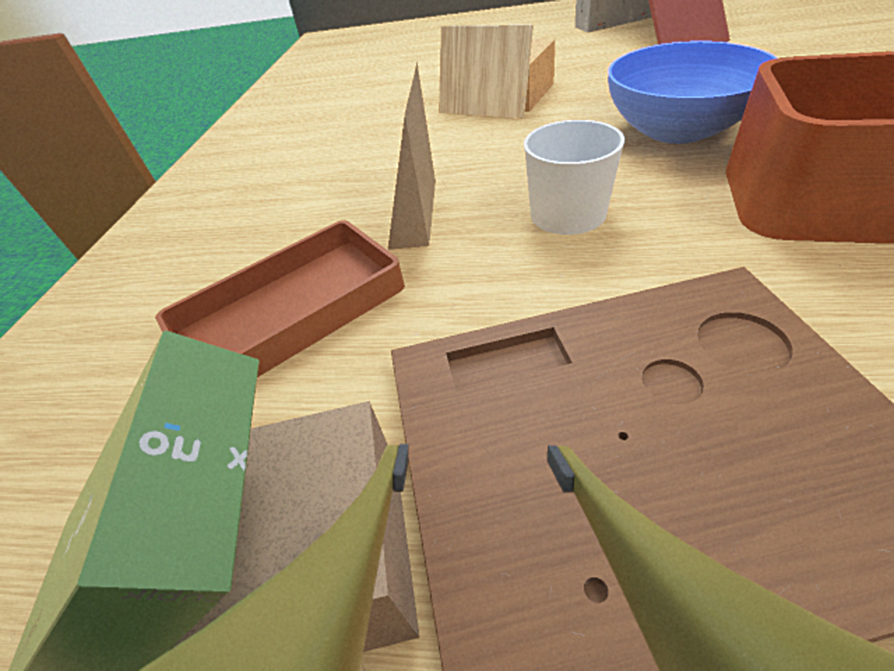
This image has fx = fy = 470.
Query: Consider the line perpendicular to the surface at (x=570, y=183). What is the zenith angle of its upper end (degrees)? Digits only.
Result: 85
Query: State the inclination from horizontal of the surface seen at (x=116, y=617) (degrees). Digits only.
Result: 90
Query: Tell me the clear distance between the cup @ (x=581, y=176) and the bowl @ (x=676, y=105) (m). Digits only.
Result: 0.064
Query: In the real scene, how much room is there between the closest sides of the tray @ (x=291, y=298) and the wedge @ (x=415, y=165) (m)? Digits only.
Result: 0.013
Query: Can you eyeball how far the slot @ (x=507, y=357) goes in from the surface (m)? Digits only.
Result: 0.007
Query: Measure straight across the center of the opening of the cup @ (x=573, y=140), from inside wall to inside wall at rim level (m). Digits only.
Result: 0.058
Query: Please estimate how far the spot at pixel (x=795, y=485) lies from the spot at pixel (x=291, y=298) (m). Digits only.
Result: 0.277
